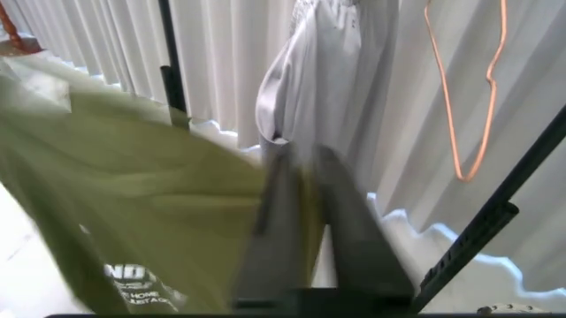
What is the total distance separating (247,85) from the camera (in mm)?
1370

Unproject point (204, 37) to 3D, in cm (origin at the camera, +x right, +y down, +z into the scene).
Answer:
(-37.2, -60.2, 140.0)

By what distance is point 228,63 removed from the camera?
4.548 ft

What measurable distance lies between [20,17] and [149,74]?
1368mm

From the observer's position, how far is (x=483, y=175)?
3.255ft

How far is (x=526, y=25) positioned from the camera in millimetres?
727

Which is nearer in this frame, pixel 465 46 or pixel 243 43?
pixel 465 46

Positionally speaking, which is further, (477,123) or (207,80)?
(207,80)

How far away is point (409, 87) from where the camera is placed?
3.281 ft

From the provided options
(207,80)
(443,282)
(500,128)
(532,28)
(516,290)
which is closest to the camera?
(443,282)

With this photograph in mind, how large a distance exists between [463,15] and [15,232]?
174.7 centimetres

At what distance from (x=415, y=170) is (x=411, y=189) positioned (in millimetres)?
95

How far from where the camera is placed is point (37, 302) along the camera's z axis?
933mm

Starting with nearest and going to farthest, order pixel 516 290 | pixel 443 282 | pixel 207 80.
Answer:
pixel 443 282 → pixel 516 290 → pixel 207 80

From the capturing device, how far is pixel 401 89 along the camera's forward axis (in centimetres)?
101.6

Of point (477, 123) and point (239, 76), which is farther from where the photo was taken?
point (239, 76)

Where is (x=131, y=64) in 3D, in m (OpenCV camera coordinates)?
(-0.942, -0.600, 1.792)

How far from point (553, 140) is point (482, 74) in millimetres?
603

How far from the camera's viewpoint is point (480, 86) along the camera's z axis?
0.86 m

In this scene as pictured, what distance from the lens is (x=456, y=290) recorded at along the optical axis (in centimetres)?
106.0

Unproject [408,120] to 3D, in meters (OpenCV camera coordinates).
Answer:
(0.480, -0.146, 1.065)

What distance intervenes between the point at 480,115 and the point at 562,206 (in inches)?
15.46

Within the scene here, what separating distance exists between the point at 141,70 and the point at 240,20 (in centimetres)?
90.6
